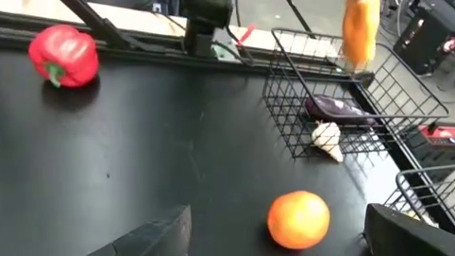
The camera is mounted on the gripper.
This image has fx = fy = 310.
Input: How far am I from the garlic, measured at the fingertips? I need it in cm. Return JSON.
Output: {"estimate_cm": 43.9}
